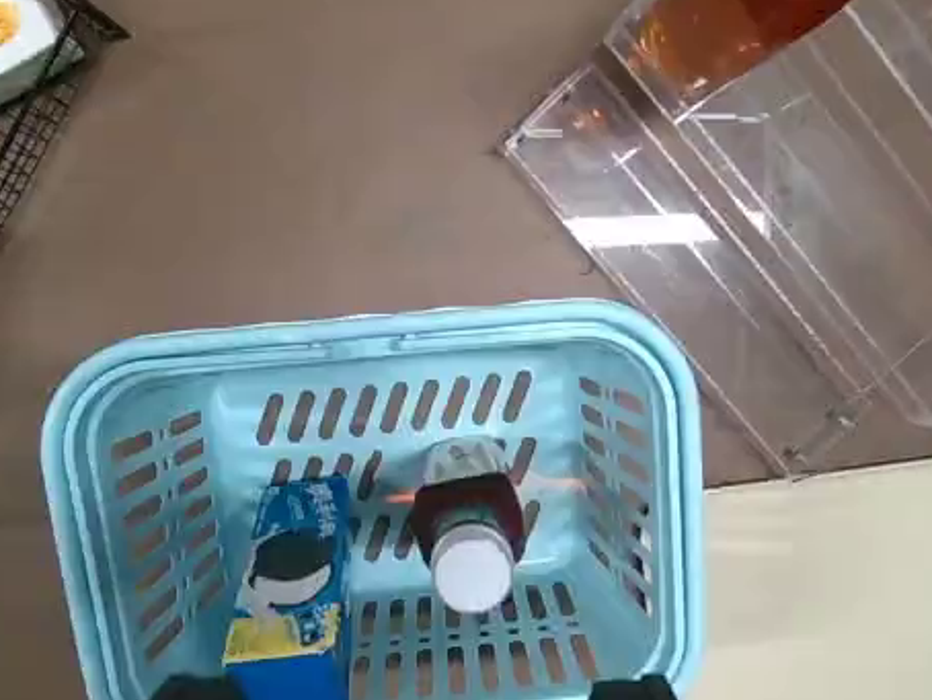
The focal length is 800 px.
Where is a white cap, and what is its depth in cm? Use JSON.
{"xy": [471, 559], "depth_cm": 37.6}
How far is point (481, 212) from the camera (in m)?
0.542
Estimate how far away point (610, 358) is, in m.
0.439
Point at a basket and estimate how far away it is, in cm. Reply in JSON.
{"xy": [169, 432], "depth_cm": 48.5}
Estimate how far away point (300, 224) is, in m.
0.539
